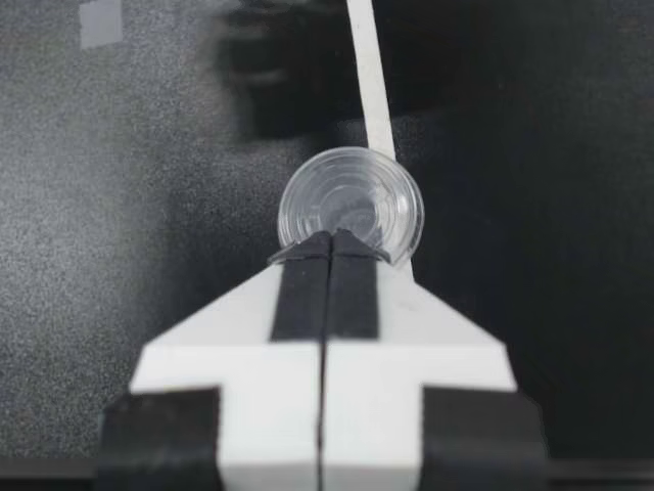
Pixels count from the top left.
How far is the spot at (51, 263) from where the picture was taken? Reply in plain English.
25.7 centimetres or so.
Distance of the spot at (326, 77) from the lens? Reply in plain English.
Around 25.4 centimetres.
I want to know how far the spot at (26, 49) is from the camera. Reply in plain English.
Estimated at 27.9 centimetres.
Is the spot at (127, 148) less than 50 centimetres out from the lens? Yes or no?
yes
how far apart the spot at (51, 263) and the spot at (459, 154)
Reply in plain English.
roughly 16.3 centimetres
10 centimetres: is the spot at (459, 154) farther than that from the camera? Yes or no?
yes
